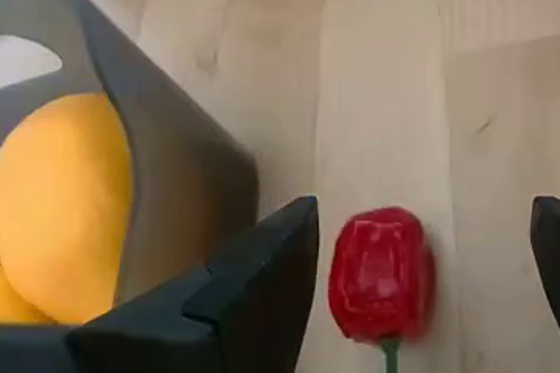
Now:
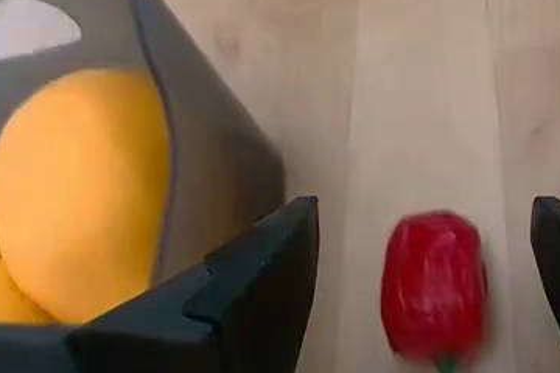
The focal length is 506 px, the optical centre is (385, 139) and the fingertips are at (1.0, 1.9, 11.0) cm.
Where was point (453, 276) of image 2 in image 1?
[398, 267]
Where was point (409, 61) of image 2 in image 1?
[369, 67]
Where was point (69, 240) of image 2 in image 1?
[53, 248]
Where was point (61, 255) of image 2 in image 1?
[49, 261]
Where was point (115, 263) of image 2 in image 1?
[94, 266]
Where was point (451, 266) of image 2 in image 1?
[397, 258]
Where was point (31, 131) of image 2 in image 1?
[20, 154]
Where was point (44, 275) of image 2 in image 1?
[35, 279]
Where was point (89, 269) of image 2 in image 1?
[72, 273]
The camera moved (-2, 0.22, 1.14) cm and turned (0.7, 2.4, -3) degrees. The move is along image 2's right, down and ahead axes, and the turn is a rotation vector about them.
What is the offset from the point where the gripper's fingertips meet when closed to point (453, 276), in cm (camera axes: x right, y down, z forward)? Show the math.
In image 1: (398, 267)
Lens distortion: small
Corrected for the turn = (398, 267) rotated by (-0.7, -2.4, 3) degrees = (370, 274)
Parallax in x = 370 - 453 = -83 px
Pixels from centre = 370 - 385 = -15 px
Depth = (focal length · move right - pixels from centre · move ahead) / parallax = (506 · (-2) - (-15) · 1.14) / (-83) = (-1012 - (-17.1)) / (-83) = -994.9 / (-83) = 12.0 cm
Right of the camera = (x - centre x) · depth / focal length = (453 - 385) · 12.0 / 506 = 1.6 cm
Down from the camera = (y - centre y) · depth / focal length = (276 - 139) · 12.0 / 506 = 3.2 cm
Offset = (right, down, depth) - fingertips = (1.6, 3.2, 12.0) - (1.0, 1.9, 11.0) = (0.6, 1.3, 1.0) cm
Would closing now pinch that exact spot? maybe
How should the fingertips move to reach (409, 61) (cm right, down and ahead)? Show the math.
In image 1: (369, 67)
Lens distortion: small
Corrected for the turn = (369, 67) rotated by (-0.7, -2.4, 3) degrees = (351, 72)
Parallax in x = 351 - 409 = -58 px
Pixels from centre = 351 - 385 = -34 px
Depth = (focal length · move right - pixels from centre · move ahead) / parallax = (506 · (-2) - (-34) · 1.14) / (-58) = (-1012 - (-38.76)) / (-58) = -973.24 / (-58) = 16.8 cm
Right of the camera = (x - centre x) · depth / focal length = (409 - 385) · 16.8 / 506 = 0.8 cm
Down from the camera = (y - centre y) · depth / focal length = (61 - 139) · 16.8 / 506 = -2.6 cm
Offset = (right, down, depth) - fingertips = (0.8, -2.6, 16.8) - (1.0, 1.9, 11.0) = (-0.2, -4.5, 5.8) cm
Would closing now pinch that exact spot? no
